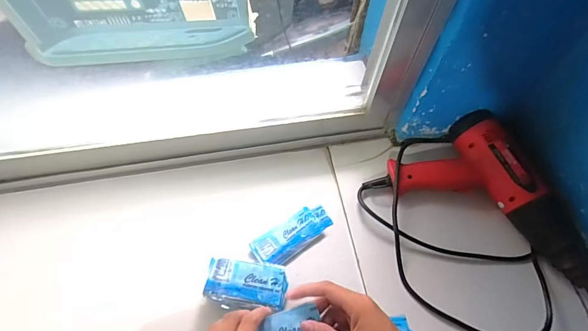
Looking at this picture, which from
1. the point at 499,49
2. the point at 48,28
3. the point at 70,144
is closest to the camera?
the point at 48,28

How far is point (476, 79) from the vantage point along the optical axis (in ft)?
1.736

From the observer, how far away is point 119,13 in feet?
1.224

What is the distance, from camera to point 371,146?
0.644 m

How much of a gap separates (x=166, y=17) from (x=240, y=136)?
0.261m

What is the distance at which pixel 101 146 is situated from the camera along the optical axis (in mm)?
550

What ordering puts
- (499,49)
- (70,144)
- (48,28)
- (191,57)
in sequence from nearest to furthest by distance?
1. (48,28)
2. (191,57)
3. (499,49)
4. (70,144)

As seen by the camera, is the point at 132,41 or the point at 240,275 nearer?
the point at 132,41

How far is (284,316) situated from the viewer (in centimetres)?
41.1

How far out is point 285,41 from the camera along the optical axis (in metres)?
1.468

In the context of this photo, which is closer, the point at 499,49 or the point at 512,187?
the point at 499,49

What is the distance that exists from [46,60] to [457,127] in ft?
1.878

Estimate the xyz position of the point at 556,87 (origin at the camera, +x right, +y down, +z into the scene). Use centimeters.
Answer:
(36.7, -10.9, 53.4)

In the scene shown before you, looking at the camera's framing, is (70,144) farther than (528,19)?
Yes

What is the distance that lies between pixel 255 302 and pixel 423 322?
0.738 feet

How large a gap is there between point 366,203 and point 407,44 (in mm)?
239

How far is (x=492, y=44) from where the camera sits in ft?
1.541

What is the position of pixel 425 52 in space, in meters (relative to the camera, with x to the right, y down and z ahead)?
(0.168, -0.144, 0.486)

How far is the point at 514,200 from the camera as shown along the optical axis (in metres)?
0.540

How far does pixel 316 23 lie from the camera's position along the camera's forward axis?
161.7 centimetres

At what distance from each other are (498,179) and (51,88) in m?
0.602

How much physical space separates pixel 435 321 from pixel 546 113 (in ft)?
1.123

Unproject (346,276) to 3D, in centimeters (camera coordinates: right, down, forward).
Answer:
(7.4, 15.8, 54.0)
